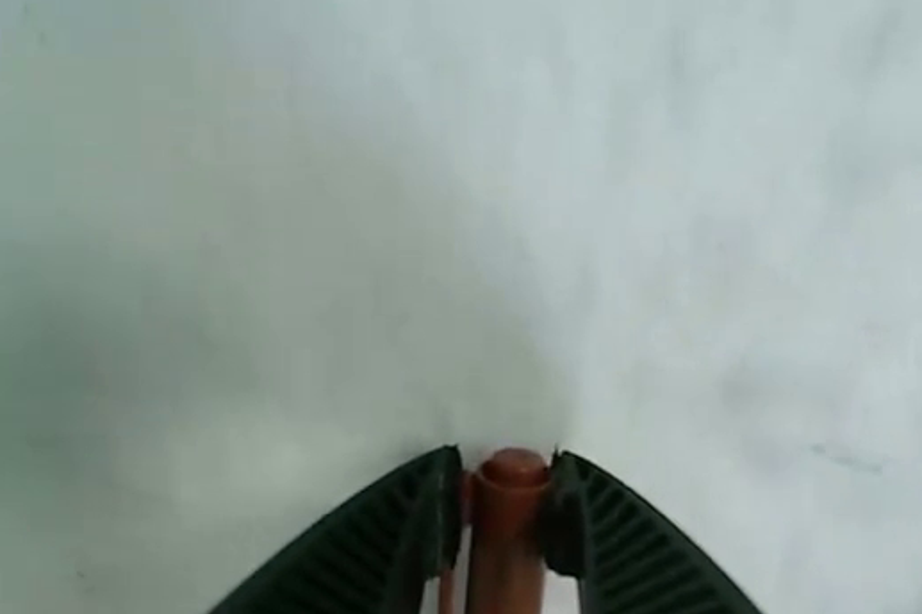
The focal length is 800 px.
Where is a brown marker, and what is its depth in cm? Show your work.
Location: (505, 493)
Endpoints: (465, 609), (540, 610)
Apparent size = √((540 − 465)² + (610 − 609)²) = 75 px
Physical size ≈ 1.2 cm
Distance = focal length × physical size ÷ apparent size = 800 × 1.2 ÷ 75 = 12.8 cm
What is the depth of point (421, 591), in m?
0.112
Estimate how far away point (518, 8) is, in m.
0.125
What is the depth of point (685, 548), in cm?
10.5
